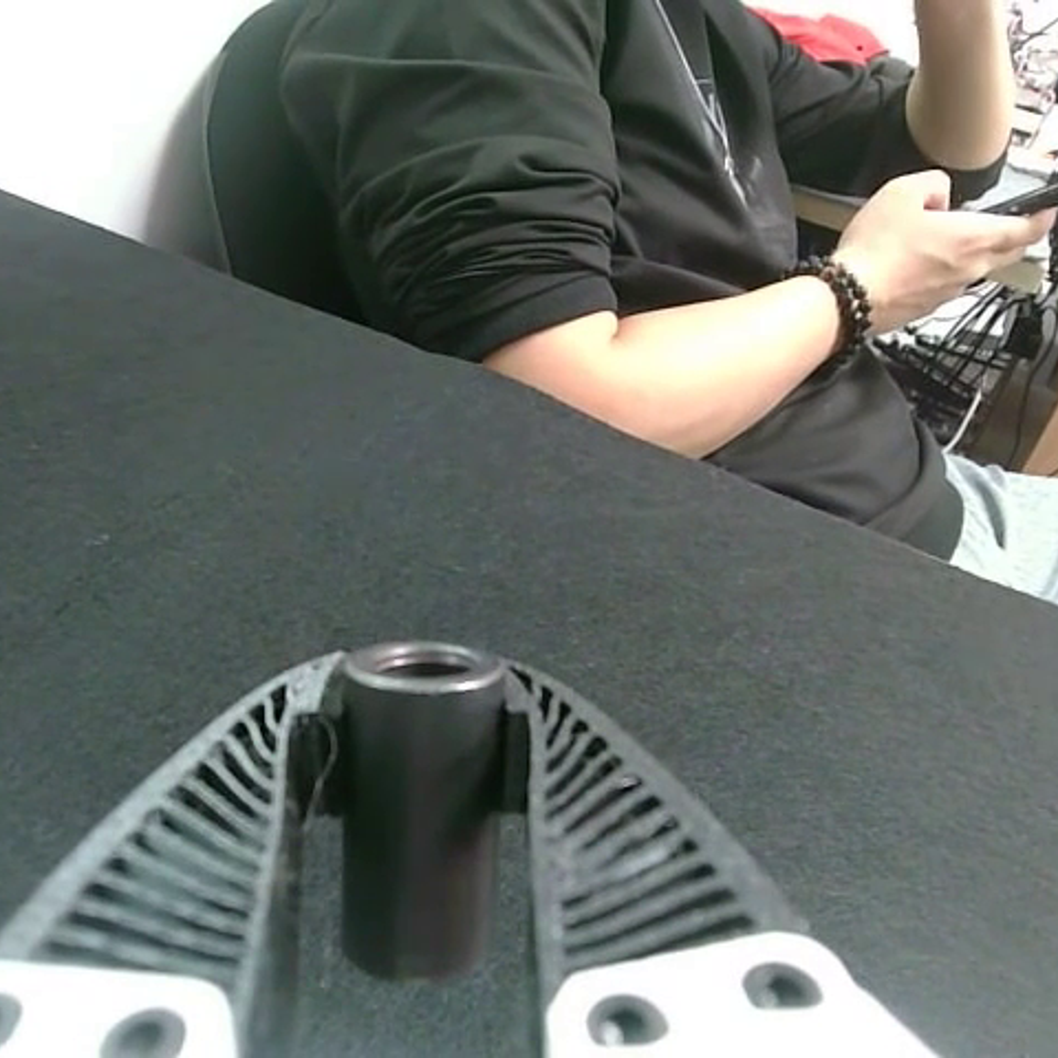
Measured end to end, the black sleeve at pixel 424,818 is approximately 4.2cm.
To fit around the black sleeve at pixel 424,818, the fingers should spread 2.1cm.
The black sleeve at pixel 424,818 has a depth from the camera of 12.1cm.
